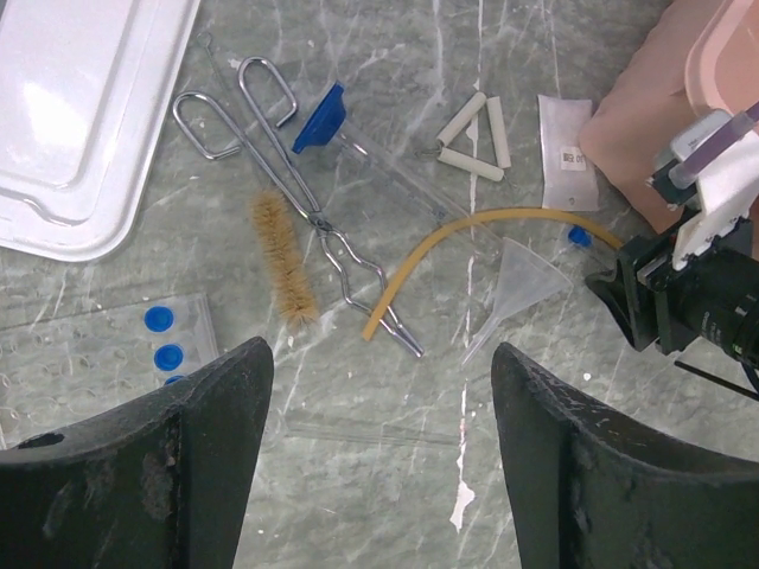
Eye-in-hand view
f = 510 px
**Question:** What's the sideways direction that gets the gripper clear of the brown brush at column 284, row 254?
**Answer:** Right

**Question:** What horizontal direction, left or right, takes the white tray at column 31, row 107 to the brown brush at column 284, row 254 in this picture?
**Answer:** Right

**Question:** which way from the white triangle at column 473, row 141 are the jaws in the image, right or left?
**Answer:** Left

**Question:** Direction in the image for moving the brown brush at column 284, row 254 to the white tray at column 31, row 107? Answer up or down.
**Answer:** Up

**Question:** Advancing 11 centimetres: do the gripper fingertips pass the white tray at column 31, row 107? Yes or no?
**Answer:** No

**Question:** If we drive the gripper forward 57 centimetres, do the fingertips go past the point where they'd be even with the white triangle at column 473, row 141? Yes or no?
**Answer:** Yes

